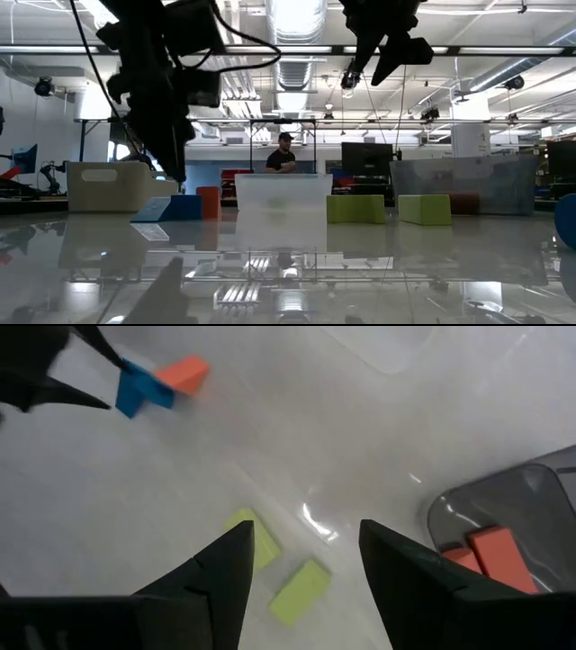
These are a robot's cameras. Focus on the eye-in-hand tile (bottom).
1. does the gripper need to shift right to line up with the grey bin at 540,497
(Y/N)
Y.
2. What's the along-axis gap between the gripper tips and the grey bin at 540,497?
14.6 cm ahead.
